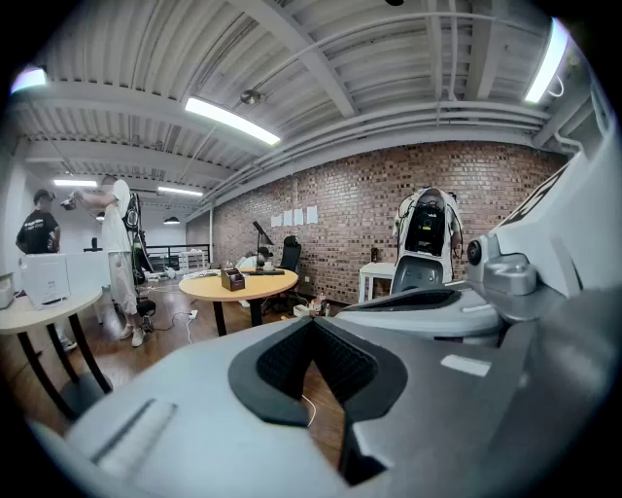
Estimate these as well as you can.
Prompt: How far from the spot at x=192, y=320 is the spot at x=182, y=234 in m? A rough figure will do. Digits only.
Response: 4.0

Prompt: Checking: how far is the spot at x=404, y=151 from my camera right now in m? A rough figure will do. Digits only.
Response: 1.7

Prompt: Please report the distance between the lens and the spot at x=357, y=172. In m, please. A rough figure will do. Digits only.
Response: 2.1

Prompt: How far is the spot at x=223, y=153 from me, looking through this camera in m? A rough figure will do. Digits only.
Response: 2.7

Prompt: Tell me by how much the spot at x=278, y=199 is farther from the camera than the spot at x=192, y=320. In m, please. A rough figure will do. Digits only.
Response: 1.4

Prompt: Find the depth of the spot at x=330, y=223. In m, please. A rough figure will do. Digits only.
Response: 2.4

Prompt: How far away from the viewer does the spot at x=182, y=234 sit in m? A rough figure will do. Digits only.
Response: 4.2

